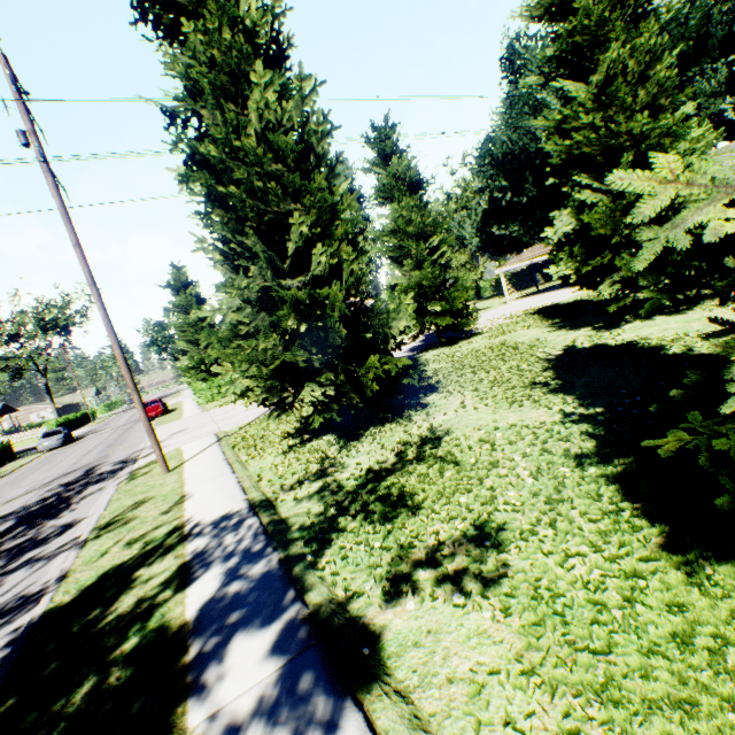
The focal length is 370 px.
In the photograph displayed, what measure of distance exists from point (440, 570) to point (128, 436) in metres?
26.5

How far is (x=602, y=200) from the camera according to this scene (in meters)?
10.9

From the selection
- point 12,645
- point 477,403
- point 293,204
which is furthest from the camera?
point 477,403

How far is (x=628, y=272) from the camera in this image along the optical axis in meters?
10.8

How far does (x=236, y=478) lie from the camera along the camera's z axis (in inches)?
341

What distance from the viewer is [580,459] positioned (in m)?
5.06

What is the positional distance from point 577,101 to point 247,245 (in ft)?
35.4

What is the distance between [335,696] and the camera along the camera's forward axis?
279cm

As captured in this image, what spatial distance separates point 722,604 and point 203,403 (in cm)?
3125

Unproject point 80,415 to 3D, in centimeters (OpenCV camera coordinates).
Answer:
(-4347, 723, 5575)

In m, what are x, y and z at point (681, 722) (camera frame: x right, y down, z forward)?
(1.78, 2.02, 2.09)

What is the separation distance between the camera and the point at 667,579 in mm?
2930

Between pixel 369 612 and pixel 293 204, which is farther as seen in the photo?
pixel 293 204

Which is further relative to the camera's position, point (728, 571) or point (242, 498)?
point (242, 498)

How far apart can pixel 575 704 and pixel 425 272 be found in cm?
1830

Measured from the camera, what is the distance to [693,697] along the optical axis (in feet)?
7.07

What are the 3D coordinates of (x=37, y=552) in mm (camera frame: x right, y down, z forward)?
(-7279, 4089, 8102)

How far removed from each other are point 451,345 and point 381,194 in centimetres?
875

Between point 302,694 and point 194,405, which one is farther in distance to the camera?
point 194,405

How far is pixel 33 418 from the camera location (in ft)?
259

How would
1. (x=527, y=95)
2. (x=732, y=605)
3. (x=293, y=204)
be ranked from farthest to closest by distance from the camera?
(x=527, y=95)
(x=293, y=204)
(x=732, y=605)

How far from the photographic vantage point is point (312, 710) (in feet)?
8.99

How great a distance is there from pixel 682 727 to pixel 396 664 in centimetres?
184
